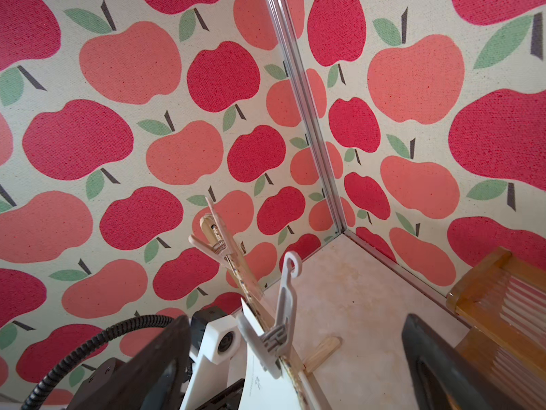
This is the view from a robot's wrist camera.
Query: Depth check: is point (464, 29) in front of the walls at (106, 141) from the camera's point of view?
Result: yes
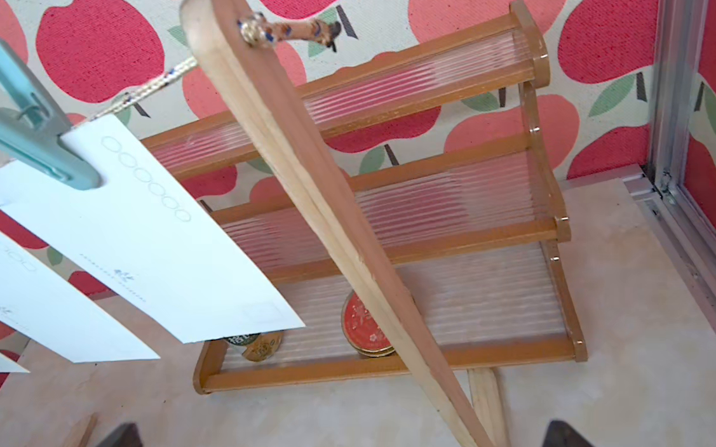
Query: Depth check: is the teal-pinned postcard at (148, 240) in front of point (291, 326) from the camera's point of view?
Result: yes
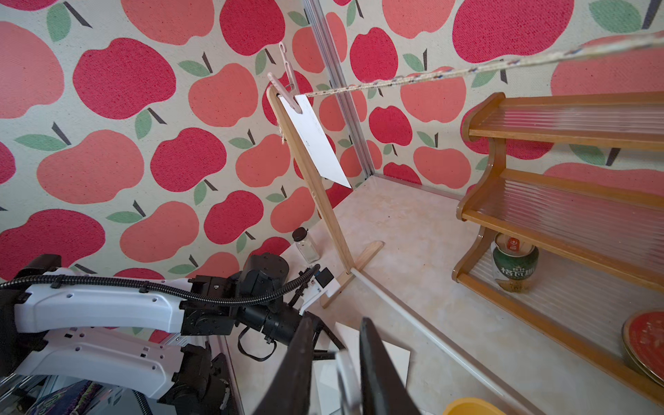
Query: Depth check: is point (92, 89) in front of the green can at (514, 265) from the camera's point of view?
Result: no
